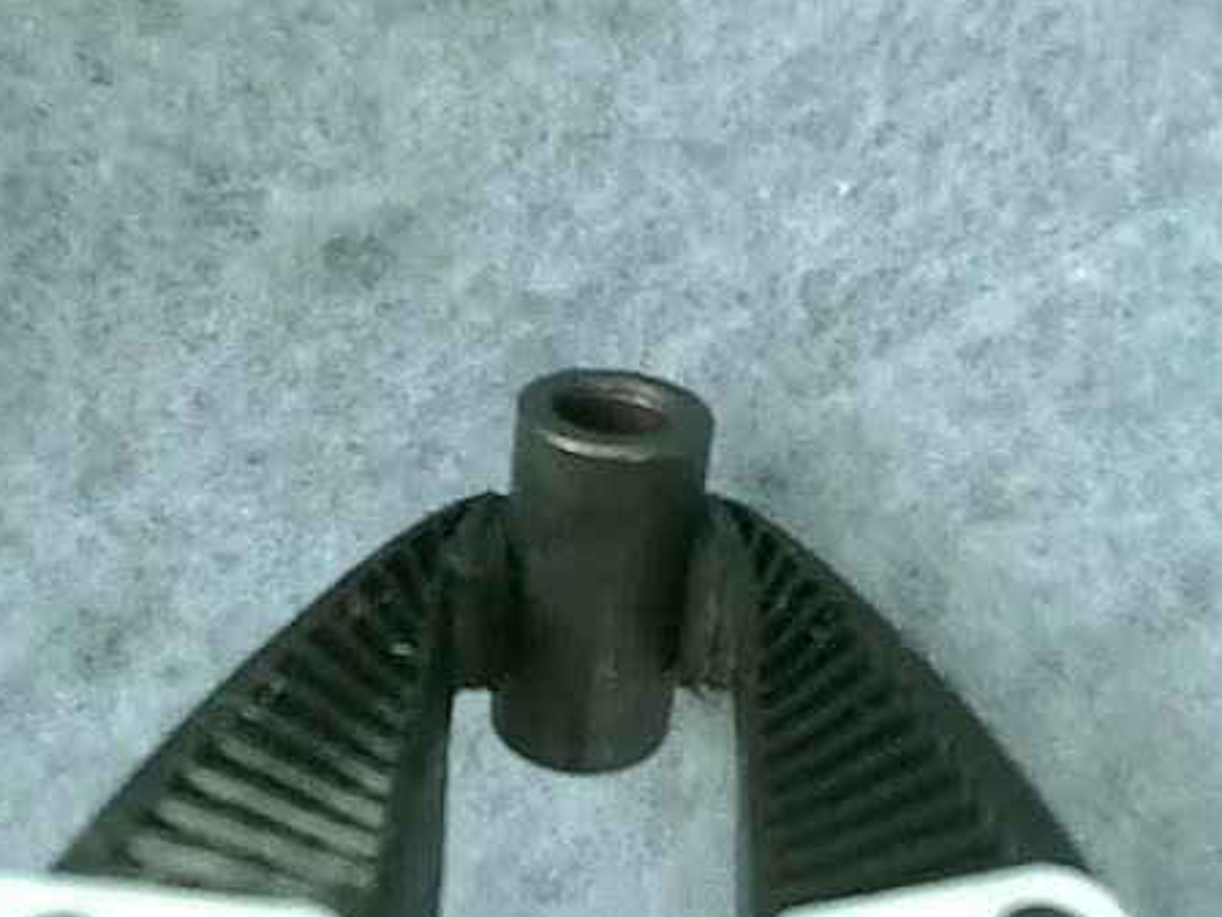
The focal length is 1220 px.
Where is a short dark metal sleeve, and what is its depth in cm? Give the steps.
Pixel: (605, 515)
Endpoints: (589, 772), (617, 373)
Span in the image = √((617 - 589)² + (772 - 373)²) = 400 px
Real span ≈ 3.8 cm
Distance from the camera = focal length · real span / span in the image = 1220 · 3.8 / 400 = 11.6 cm
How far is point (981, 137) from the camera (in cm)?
13.1
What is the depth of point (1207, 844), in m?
0.138
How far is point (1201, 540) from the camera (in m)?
0.134
